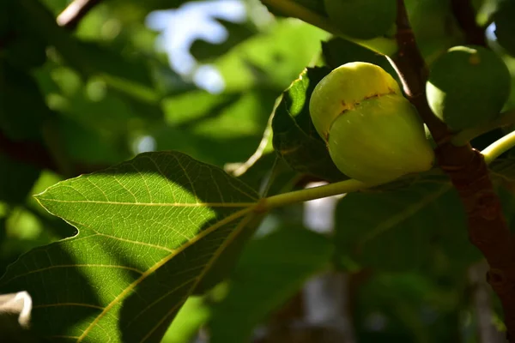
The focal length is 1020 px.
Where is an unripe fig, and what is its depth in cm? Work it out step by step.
Location: (369, 124)
Edge pixels: (326, 75), (411, 172)
Size in the image = √((411 − 326)² + (172 − 75)²) = 129 px
Actual size ≈ 4.6 cm
Distance from the camera = focal length × actual size ÷ size in the image = 1020 × 4.6 ÷ 129 = 36.4 cm
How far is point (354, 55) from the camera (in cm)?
43.7
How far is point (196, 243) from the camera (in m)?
0.428
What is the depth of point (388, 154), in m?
0.361
